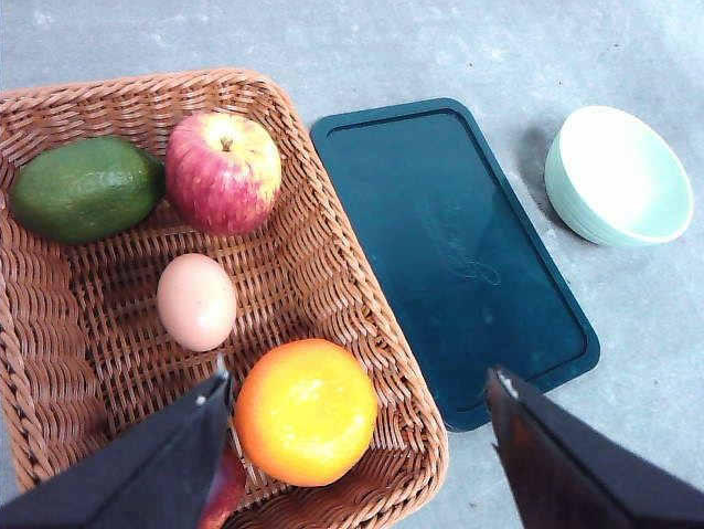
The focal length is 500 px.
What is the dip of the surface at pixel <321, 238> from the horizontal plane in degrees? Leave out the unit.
63
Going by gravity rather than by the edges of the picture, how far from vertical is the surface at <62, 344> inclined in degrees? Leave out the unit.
23
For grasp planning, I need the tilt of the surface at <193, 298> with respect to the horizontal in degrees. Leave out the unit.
8
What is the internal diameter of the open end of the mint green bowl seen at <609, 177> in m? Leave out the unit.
0.142
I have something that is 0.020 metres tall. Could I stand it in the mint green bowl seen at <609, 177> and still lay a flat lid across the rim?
yes
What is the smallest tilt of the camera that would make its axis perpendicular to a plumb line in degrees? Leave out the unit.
61
